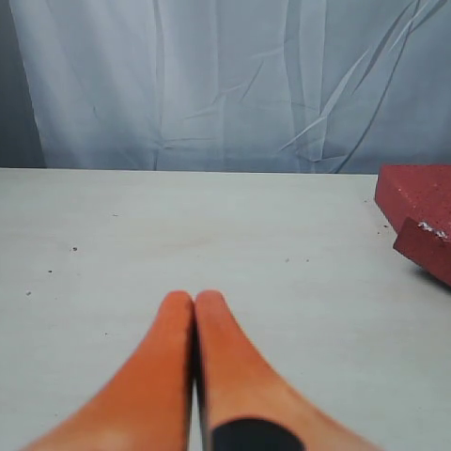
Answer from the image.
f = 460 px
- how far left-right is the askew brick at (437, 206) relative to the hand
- Right: 255 mm.
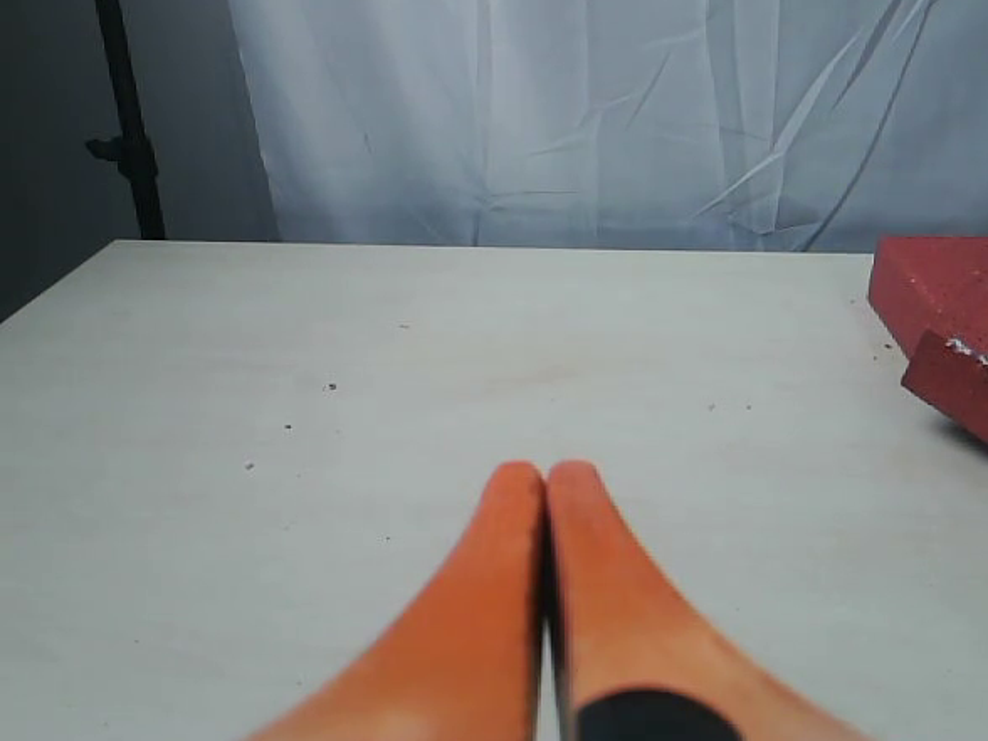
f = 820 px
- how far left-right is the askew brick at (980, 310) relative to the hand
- Right: 256 mm.
